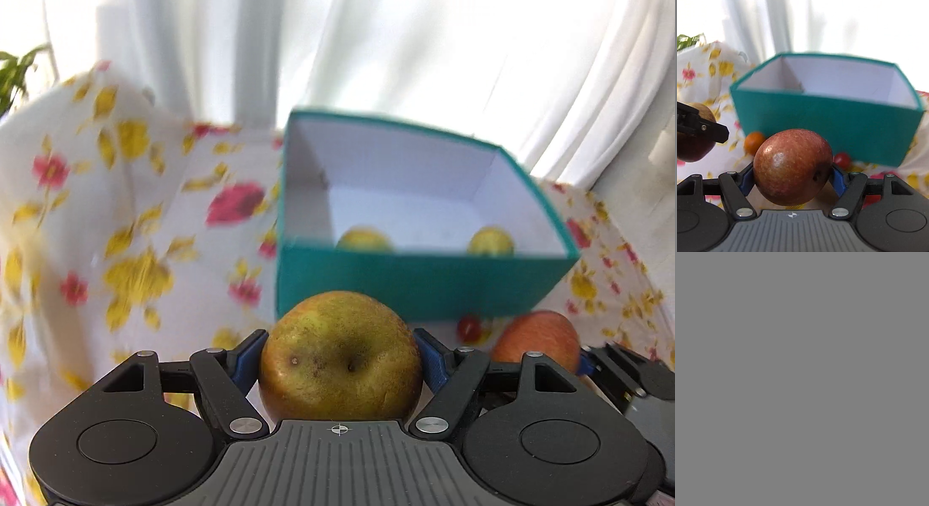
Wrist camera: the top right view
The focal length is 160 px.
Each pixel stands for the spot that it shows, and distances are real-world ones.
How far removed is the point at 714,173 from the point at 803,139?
21.0 cm

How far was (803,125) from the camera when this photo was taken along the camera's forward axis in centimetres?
22.7

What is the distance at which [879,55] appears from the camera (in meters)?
0.436

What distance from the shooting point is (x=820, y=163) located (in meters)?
0.106

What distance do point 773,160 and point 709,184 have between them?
0.139 ft

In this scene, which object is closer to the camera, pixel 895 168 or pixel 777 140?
pixel 777 140

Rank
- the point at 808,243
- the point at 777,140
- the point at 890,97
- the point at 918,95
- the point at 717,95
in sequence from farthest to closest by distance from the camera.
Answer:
the point at 717,95 → the point at 890,97 → the point at 918,95 → the point at 777,140 → the point at 808,243

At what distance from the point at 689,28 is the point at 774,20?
50.1 centimetres

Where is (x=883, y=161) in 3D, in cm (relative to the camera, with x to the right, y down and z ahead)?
(12.6, 5.4, 22.6)

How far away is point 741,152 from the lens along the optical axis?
273 mm

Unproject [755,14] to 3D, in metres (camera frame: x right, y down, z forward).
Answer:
(-0.172, -0.419, 0.479)

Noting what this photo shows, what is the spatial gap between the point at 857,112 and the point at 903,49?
38.4 cm

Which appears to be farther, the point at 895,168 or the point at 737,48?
the point at 737,48

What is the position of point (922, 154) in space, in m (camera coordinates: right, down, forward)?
(0.224, 0.053, 0.240)

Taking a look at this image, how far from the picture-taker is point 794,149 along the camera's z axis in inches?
3.91

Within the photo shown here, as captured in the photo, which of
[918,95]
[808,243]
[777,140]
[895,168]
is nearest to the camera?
[808,243]

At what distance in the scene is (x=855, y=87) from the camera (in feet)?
1.242

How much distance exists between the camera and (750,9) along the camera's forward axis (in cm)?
46.0

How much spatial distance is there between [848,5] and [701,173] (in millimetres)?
546

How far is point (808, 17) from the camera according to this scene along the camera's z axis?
404 mm

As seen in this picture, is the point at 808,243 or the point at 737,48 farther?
the point at 737,48

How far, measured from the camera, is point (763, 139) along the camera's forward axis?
9.96 inches

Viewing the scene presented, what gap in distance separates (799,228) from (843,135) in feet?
0.589
